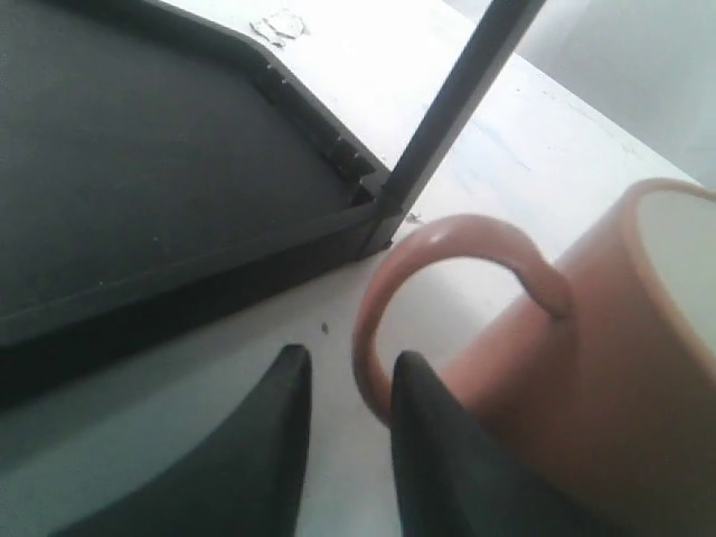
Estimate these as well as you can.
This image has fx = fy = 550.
What's the horizontal offset of the mug at pixel (604, 337) from the tool tip in this view? A rough figure will do.

5 centimetres right

In the robot's wrist image, does the tool tip move up or down to aim at the mug at pixel (604, 337)?

Up

